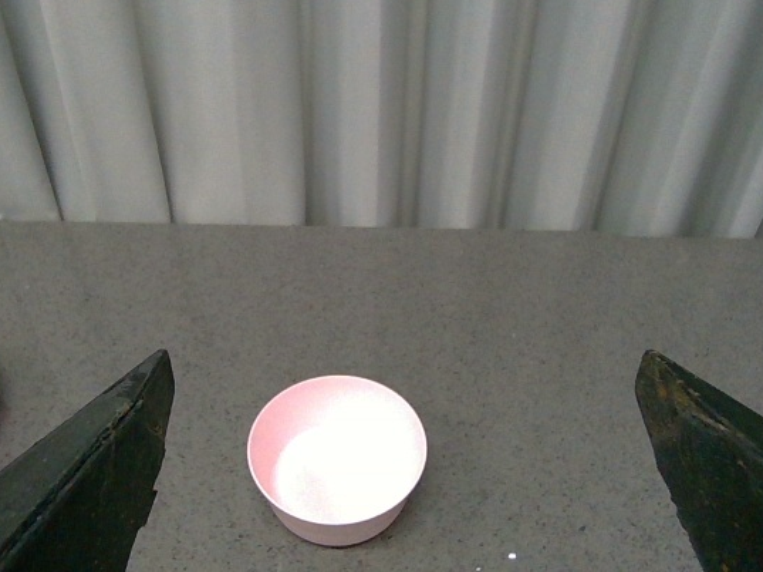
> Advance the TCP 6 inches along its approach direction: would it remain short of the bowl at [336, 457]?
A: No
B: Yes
B: Yes
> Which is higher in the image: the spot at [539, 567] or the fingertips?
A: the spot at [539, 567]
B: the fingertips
B: the fingertips
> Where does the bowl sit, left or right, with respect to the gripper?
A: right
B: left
B: left
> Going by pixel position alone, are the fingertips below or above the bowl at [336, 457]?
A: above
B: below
A: above
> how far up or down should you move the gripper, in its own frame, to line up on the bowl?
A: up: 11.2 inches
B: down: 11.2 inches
B: down: 11.2 inches
